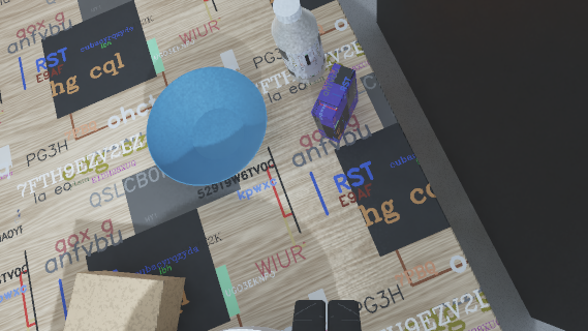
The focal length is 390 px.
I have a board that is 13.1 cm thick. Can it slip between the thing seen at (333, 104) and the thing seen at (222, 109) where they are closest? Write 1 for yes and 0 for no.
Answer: 0
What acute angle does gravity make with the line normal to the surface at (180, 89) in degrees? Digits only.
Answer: 49
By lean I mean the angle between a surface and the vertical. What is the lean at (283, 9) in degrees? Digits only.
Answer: 89
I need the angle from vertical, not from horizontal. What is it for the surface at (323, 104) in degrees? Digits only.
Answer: 90
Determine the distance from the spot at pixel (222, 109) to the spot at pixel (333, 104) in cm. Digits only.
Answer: 19.2
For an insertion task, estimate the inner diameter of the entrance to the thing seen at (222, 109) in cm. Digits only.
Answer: 15.9
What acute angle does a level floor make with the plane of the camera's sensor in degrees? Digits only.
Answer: 17
